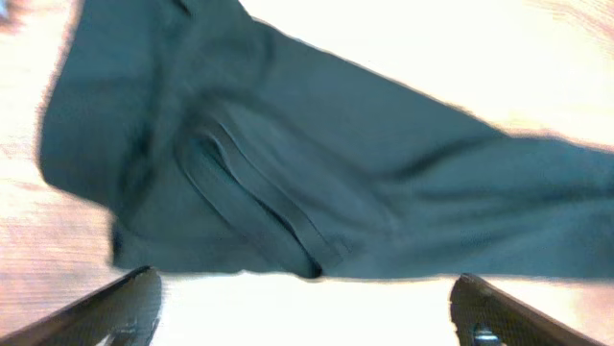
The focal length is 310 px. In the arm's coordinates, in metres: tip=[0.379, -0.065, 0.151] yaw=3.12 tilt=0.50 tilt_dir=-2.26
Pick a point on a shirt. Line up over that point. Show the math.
Shirt: pixel (317, 183)
Where the gripper would land: (244, 204)
Gap right in the picture ≈ 0.060 m
Gap up in the picture ≈ 0.014 m
Picture right, in the arm's axes = (cos(yaw), sin(yaw)) = (cos(3.12), sin(3.12)) = (-1.000, 0.022)
Picture up, in the arm's axes = (-sin(yaw), cos(yaw)) = (-0.022, -1.000)
Move = gap right · picture right + gap up · picture up = 0.060 · (-1.000, 0.022) + 0.014 · (-0.022, -1.000) = (-0.060, -0.013) m
New position = tip + move = (0.379, -0.065) + (-0.060, -0.013) = (0.319, -0.078) m
Distance to move = √((-0.060)² + (-0.013)²) = 0.061 m
Lined up before moving (within 0.02 m)? 0.061 ≥ 0.02, so no
